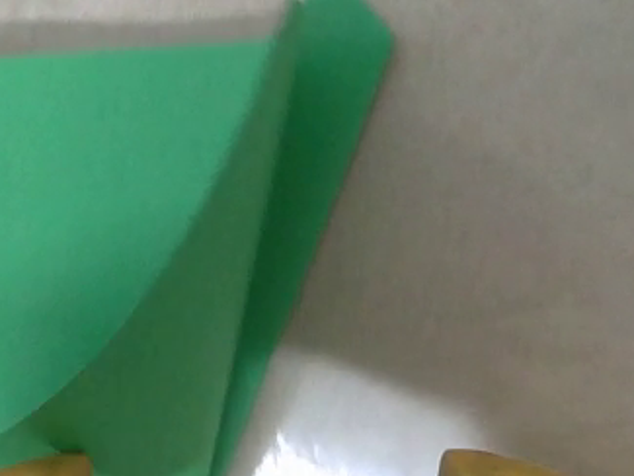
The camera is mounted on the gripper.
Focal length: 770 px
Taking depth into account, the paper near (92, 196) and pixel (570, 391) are 3 inches apart.
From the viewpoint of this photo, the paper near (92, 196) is 5 inches away.
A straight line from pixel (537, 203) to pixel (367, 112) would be 1 inch long.
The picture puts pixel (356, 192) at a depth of 4 inches.
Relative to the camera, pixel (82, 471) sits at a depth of 3 inches.
